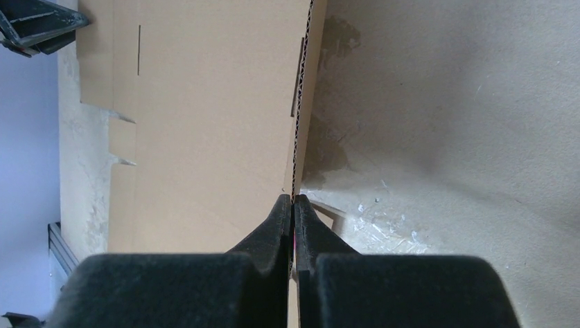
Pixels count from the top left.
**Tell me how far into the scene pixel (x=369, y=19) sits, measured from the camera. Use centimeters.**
19.6 centimeters

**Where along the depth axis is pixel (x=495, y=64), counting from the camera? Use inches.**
6.2 inches

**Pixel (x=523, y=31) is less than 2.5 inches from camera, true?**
No

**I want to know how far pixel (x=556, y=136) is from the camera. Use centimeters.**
14.5 centimeters

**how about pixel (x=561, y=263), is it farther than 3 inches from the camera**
Yes

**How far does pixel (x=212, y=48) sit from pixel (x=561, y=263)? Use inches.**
12.0 inches

